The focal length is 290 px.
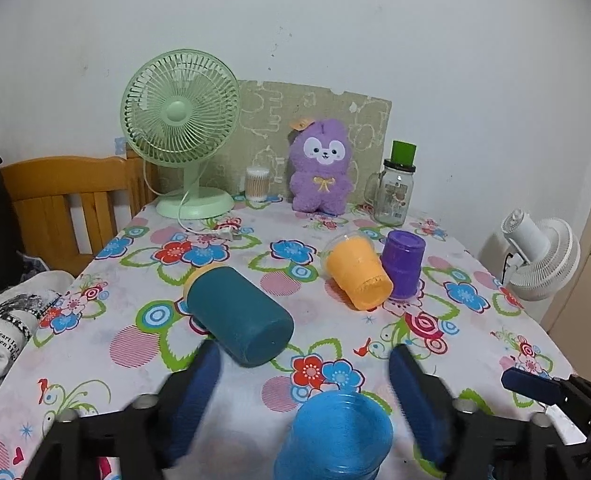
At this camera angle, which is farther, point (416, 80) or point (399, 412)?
point (416, 80)

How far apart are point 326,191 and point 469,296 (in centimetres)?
35.7

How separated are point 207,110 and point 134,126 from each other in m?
0.14

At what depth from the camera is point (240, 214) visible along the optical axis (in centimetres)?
58.9

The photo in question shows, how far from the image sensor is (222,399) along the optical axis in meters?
0.21

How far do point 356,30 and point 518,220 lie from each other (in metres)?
0.66

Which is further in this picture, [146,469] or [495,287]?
[495,287]

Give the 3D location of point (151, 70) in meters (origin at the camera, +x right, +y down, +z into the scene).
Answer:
(-0.243, -0.294, 0.387)

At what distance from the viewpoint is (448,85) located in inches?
24.36

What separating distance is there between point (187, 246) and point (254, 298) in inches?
9.21

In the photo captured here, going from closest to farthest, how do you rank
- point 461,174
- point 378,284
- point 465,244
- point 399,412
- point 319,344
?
point 399,412 < point 319,344 < point 378,284 < point 461,174 < point 465,244

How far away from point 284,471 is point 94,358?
21.5cm

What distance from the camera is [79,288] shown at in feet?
1.01

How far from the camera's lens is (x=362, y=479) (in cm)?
10.4

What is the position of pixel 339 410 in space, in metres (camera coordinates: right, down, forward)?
(0.023, 0.089, 0.131)

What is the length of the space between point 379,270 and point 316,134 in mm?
396

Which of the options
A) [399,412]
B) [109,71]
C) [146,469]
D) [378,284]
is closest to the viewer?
[146,469]

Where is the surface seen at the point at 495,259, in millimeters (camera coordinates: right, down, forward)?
(719, 54, 864)

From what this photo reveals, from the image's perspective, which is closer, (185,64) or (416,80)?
(185,64)

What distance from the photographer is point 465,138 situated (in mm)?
686

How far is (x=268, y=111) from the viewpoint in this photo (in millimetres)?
634

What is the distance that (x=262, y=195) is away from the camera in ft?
2.21

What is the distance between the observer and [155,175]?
643mm
